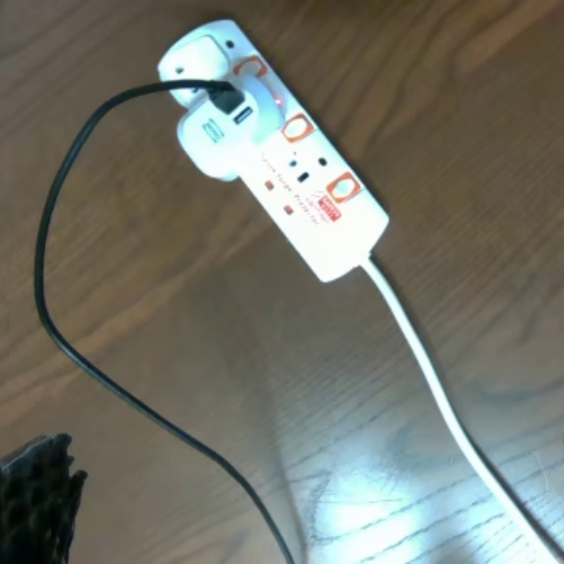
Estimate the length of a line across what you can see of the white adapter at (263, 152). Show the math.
True size ≈ 20.4 cm
Edge pixels: (176, 44), (356, 267)
Apparent size = sqrt((356 - 176)^2 + (267 - 44)^2) = 287 px
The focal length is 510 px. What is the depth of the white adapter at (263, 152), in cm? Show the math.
Depth = focal length * true size / apparent size = 510 * 20.4 / 287 = 36.3 cm
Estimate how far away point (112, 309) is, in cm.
40.7
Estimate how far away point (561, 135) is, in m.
0.355
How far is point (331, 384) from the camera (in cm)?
38.4
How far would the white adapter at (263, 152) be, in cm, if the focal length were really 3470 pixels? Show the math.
Depth = focal length * true size / apparent size = 3470 * 20.4 / 287 = 246.6 cm
